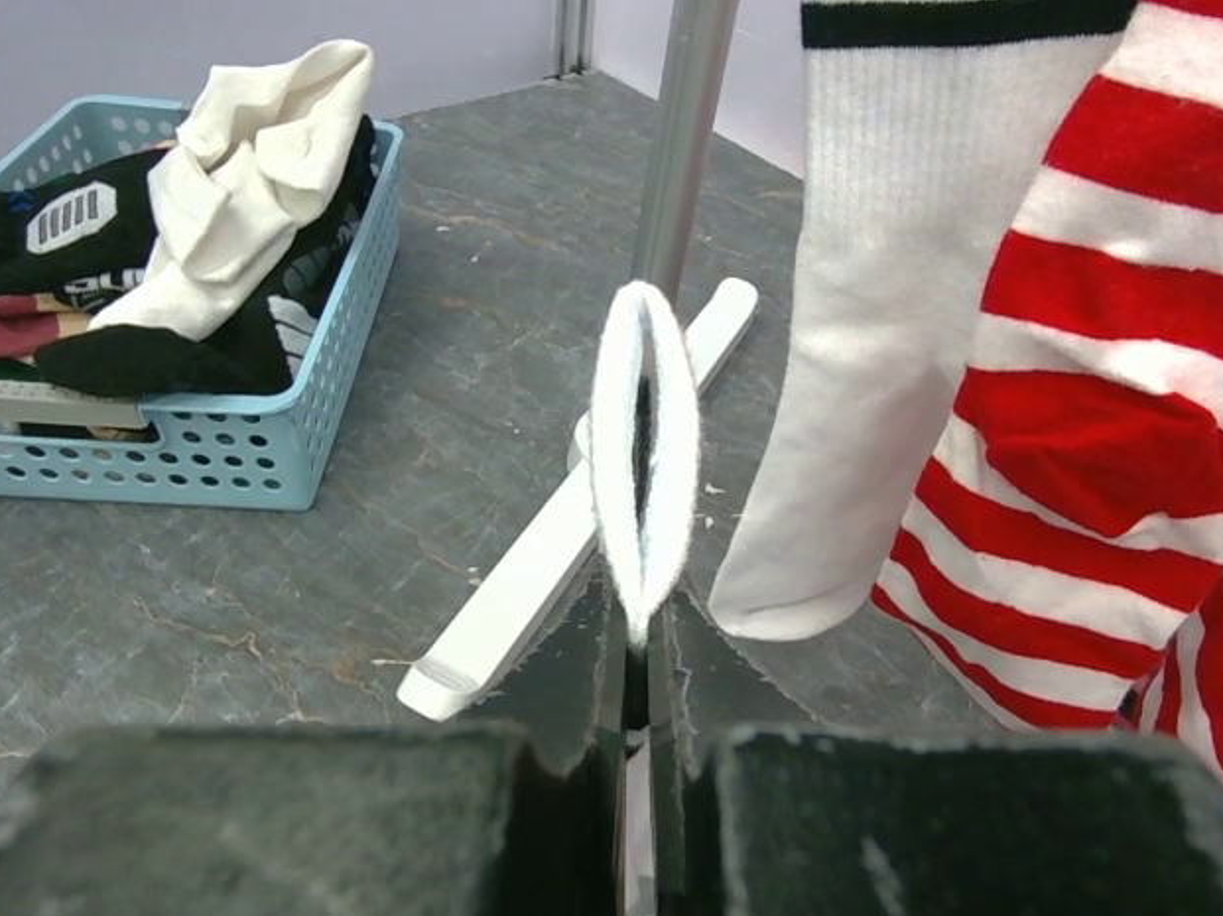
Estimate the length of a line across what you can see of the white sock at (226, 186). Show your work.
Real span ≈ 7.5 cm
Edges: (169, 152), (298, 228)
Span in the image = √((298 - 169)² + (228 - 152)²) = 150 px
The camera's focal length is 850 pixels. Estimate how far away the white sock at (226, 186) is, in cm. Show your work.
Distance from the camera = focal length · real span / span in the image = 850 · 7.5 / 150 = 42.5 cm
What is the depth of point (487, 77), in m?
0.902
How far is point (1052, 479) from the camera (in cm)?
19.3
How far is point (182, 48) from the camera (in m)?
0.687
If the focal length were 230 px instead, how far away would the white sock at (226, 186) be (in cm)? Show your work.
Distance from the camera = focal length · real span / span in the image = 230 · 7.5 / 150 = 11.5 cm
